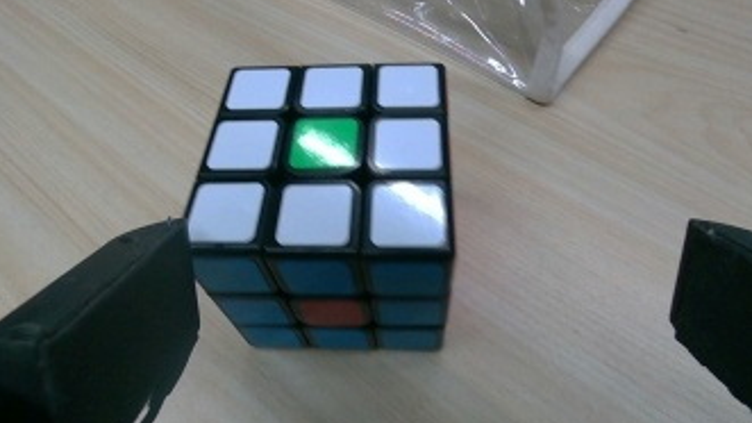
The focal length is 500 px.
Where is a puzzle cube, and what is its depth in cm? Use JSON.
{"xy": [323, 201], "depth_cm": 10.2}
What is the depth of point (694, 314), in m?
0.08
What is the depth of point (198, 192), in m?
0.10
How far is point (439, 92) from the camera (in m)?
0.12
